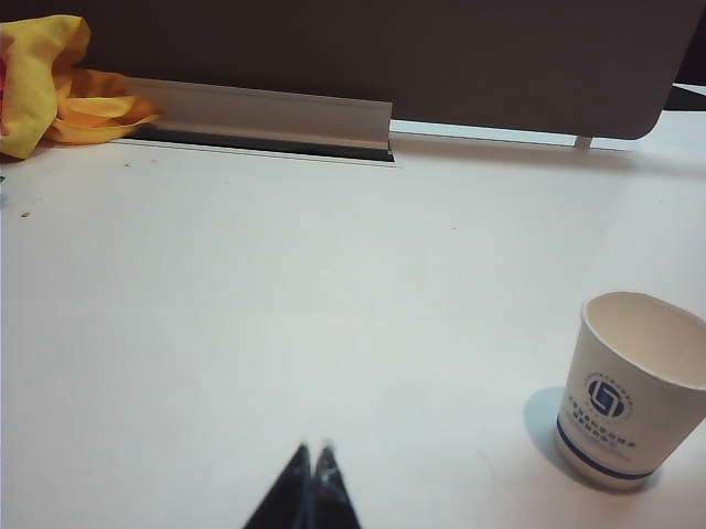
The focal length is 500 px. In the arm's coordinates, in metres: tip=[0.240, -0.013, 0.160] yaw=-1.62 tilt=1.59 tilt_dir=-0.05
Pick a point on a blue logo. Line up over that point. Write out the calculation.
Blue logo: pixel (606, 399)
Going straight down, the gripper lands: below the picture
Error right in the picture ~ 0.130 m
Error up in the picture ~ 0.118 m
Picture right, in the arm's axes = (cos(yaw), sin(yaw)) = (cos(-1.62), sin(-1.62)) = (-0.049, -0.999)
Picture up, in the arm's axes = (-sin(yaw), cos(yaw)) = (0.999, -0.049)
Move = error right * picture right + error up * picture up = 0.130 * (-0.049, -0.999) + 0.118 * (0.999, -0.049) = (0.112, -0.136) m
Goal = tip + move = (0.240, -0.013) + (0.112, -0.136) = (0.352, -0.149) m
Length of the move = sqrt(0.112**2 + (-0.136)**2) = 0.176 m
Already lined up (within 0.02 m)? 0.176 >= 0.02, so no
